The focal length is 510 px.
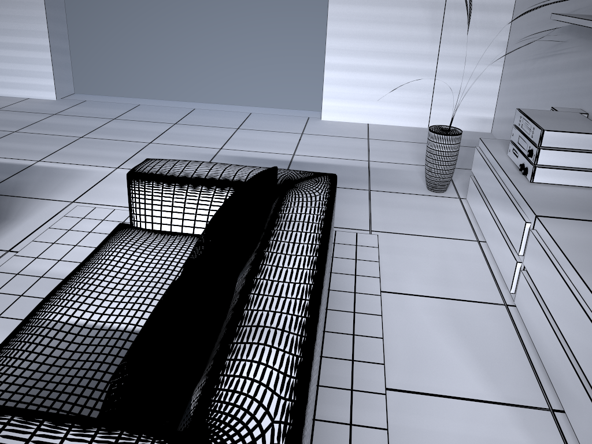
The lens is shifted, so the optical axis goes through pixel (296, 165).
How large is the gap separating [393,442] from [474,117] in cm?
389

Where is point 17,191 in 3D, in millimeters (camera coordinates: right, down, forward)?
(-1765, 163, 3232)

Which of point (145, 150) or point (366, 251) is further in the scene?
point (145, 150)

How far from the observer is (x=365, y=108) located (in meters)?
5.05

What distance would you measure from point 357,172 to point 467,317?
1.73 meters

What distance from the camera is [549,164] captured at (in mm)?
2444

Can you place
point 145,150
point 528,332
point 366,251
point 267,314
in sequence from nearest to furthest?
point 267,314
point 528,332
point 366,251
point 145,150

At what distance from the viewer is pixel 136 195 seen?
2162 millimetres

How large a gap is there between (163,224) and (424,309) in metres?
1.20

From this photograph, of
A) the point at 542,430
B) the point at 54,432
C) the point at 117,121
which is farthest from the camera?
the point at 117,121

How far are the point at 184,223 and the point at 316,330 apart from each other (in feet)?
3.49

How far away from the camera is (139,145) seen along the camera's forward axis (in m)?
4.16

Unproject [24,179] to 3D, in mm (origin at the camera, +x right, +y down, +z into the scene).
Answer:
(-1817, 95, 3410)

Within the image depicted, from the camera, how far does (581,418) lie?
157 cm

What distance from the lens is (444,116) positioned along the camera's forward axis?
4.98 metres

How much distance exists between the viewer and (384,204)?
3.28 metres

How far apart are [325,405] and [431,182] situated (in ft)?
6.70

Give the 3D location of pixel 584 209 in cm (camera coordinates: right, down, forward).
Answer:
(126, 19, 223)

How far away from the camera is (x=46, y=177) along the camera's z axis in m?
3.45

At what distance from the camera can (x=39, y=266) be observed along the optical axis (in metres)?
2.43

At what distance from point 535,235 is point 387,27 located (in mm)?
3110

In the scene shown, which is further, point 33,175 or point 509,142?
point 33,175

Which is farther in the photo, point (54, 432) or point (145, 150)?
point (145, 150)
